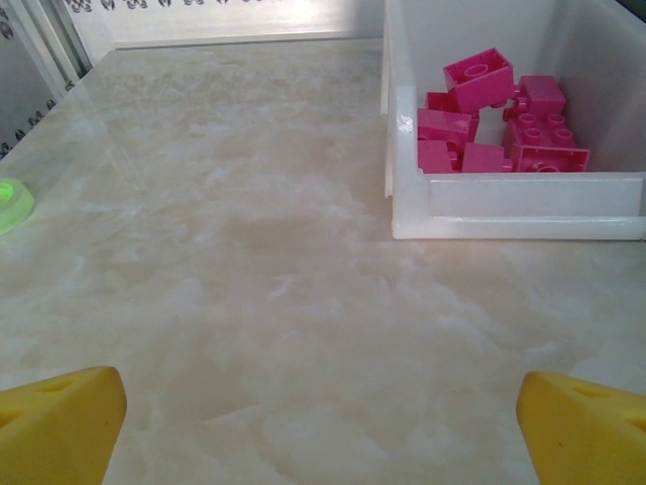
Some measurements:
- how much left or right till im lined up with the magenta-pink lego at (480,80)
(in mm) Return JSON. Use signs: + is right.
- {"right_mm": 90}
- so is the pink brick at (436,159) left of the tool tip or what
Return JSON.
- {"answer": false}
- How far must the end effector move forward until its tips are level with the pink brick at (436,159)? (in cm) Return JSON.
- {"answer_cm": 13.3}
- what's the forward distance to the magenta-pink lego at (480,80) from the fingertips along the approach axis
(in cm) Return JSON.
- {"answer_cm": 17.0}
